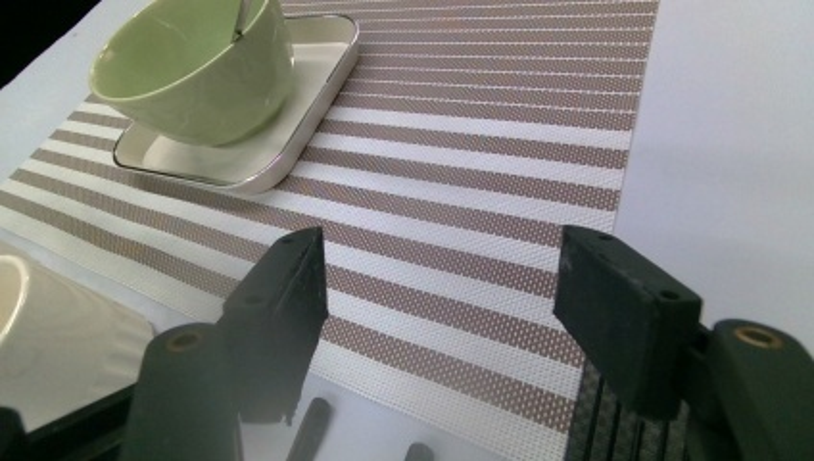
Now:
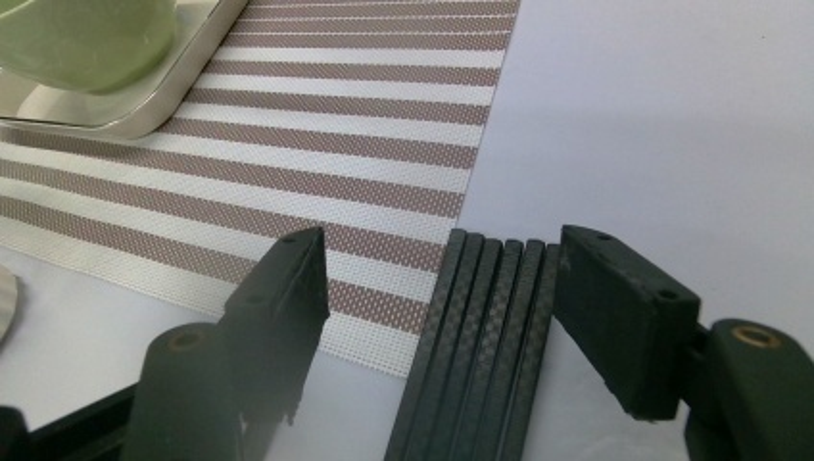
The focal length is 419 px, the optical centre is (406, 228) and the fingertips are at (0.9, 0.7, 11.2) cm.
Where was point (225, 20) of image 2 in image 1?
[339, 80]
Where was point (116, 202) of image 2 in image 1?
[236, 256]
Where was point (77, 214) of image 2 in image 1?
[201, 265]
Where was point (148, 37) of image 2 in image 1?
[269, 99]
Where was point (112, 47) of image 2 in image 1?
[240, 109]
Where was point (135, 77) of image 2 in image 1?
[252, 133]
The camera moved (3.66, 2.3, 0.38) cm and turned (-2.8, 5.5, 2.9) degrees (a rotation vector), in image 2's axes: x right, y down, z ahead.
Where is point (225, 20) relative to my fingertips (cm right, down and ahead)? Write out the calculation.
Match in image 1: (339, 80)
Lens distortion: small
With the camera's turn undone = (339, 80) rotated by (2.8, -5.5, -2.9) degrees = (287, 58)
Shift in x = 287 - 225 = 62 px
Pixels from centre = 287 - 406 = -119 px
Depth = (focal length · move right - pixels from centre · move ahead) / shift = (419 · 3.66 - (-119) · 0.38) / 62 = (1533.54 - (-45.22)) / 62 = 1578.76 / 62 = 25.5 cm
Right of the camera ≈ -11.1 cm
Down from the camera ≈ -12.8 cm
From the fingertips = (right, down, depth) - fingertips = (-11.1, -12.8, 25.5) - (0.9, 0.7, 11.2) = (-12.0, -13.5, 14.3) cm
Would the fingertips close on that exact spot? no
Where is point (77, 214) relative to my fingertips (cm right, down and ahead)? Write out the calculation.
Match in image 1: (201, 265)
Lens distortion: small
With the camera's turn undone = (201, 265) rotated by (2.8, -5.5, -2.9) degrees = (151, 258)
Shift in x = 151 - 77 = 74 px
Pixels from centre = 151 - 406 = -255 px
Depth = (focal length · move right - pixels from centre · move ahead) / shift = (419 · 3.66 - (-255) · 0.38) / 74 = (1533.54 - (-96.9)) / 74 = 1630.44 / 74 = 22.0 cm
Right of the camera ≈ -17.5 cm
Down from the camera ≈ -0.8 cm
From the fingertips = (right, down, depth) - fingertips = (-17.5, -0.8, 22.0) - (0.9, 0.7, 11.2) = (-18.4, -1.5, 10.8) cm
Would the fingertips close on that exact spot? no
